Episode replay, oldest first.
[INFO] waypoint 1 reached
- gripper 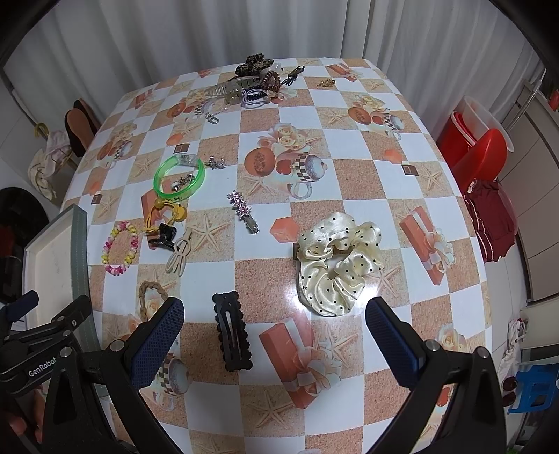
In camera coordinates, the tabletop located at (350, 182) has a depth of 25.8 cm.
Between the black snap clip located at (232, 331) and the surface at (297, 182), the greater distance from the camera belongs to the surface at (297, 182).
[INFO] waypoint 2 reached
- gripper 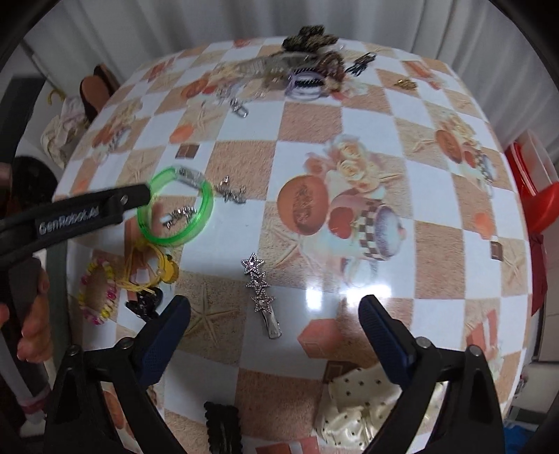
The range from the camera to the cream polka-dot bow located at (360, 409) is 8.9 cm.
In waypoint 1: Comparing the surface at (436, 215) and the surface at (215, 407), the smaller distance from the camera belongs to the surface at (215, 407).
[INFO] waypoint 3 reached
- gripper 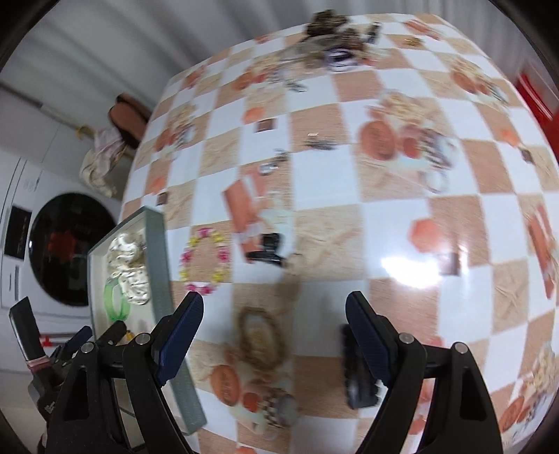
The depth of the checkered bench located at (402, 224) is 16.1 cm.
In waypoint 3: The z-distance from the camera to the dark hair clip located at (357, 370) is 14.2 cm.
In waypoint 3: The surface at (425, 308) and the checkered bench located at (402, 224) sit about 7.5 cm from each other.
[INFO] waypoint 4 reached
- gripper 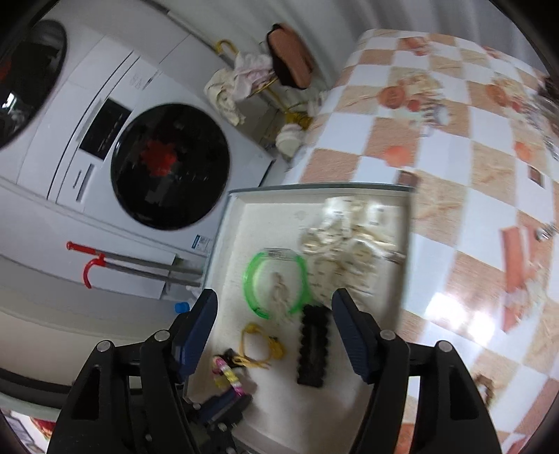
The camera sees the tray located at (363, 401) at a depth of 14.0 cm.
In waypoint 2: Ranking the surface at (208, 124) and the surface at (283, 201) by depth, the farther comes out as the surface at (208, 124).
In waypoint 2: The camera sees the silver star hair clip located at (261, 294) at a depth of 15.3 cm.
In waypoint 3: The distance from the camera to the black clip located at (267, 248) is 20.1 cm.
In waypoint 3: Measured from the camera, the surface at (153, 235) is 23.9 cm away.
